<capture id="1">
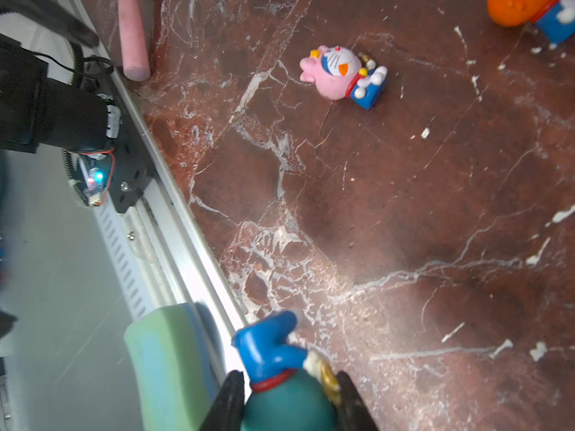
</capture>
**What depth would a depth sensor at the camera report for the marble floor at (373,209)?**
0.185 m.

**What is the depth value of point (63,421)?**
0.381 m.

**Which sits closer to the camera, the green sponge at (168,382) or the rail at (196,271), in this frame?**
The green sponge.

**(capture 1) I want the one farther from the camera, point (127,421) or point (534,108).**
Point (127,421).

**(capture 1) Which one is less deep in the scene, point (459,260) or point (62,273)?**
Point (459,260).

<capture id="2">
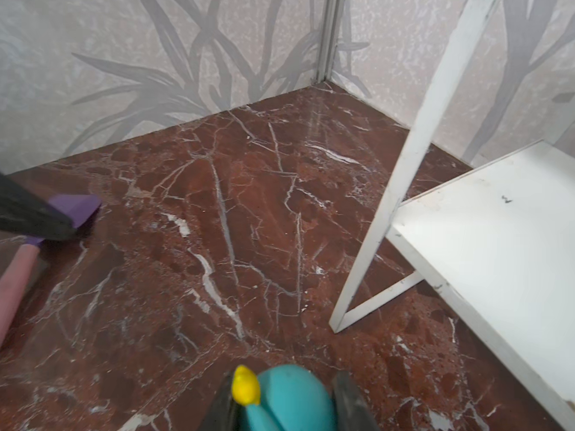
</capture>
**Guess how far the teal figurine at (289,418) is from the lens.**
0.072 m.

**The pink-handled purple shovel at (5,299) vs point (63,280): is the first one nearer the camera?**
Yes.

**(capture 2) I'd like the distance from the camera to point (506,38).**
0.448 m.

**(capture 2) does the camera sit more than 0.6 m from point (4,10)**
No.

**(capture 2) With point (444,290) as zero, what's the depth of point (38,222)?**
-0.053 m.

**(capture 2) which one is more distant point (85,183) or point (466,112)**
Point (466,112).

